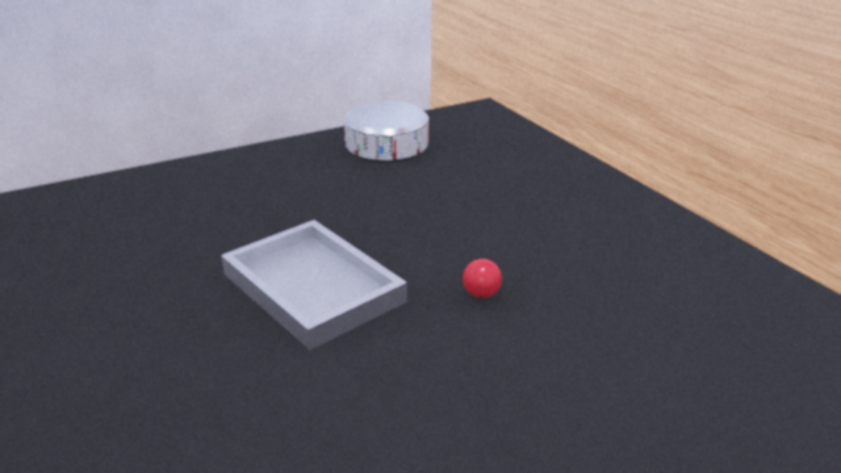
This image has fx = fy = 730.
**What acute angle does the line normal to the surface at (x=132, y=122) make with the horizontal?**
0 degrees.

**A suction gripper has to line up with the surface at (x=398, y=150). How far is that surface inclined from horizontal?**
90 degrees.

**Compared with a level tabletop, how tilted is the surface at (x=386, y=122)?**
1 degree.

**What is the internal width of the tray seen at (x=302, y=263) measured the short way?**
7 centimeters.

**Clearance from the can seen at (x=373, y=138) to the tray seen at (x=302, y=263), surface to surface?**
15 centimeters.

